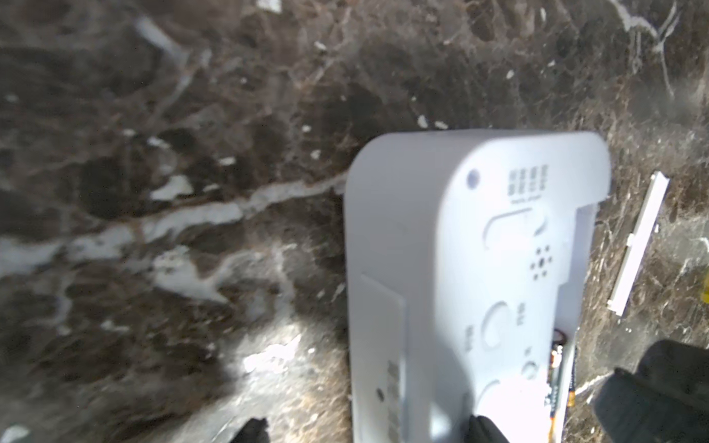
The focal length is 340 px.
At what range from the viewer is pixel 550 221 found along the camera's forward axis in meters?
0.092

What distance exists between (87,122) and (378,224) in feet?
0.226

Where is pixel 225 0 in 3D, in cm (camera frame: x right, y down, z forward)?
(-3.1, -5.0, 8.6)

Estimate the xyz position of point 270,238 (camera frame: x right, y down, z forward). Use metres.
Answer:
(-0.025, 0.005, 0.102)

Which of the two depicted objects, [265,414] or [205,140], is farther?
[265,414]

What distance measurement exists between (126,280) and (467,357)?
0.285ft

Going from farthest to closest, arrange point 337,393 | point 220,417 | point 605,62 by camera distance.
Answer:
point 605,62 > point 337,393 > point 220,417

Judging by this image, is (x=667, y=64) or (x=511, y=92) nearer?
(x=511, y=92)

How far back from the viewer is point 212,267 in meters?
0.095

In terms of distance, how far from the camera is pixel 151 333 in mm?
90

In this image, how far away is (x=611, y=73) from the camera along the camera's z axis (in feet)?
0.603

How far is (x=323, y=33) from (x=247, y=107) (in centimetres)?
3.0

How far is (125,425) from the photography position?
0.298 feet

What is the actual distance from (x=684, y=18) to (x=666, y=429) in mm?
249

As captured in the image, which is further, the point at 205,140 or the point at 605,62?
the point at 605,62

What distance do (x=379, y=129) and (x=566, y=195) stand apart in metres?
0.059

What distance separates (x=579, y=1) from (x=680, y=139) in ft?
0.554

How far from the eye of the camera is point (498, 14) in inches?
5.27

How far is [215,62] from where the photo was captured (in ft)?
0.287

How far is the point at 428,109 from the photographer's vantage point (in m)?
0.124

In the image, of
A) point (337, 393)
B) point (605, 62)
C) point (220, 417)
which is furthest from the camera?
point (605, 62)

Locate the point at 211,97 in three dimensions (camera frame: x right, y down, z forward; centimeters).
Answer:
(-3.6, -2.9, 8.8)

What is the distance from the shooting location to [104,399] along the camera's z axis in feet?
0.286
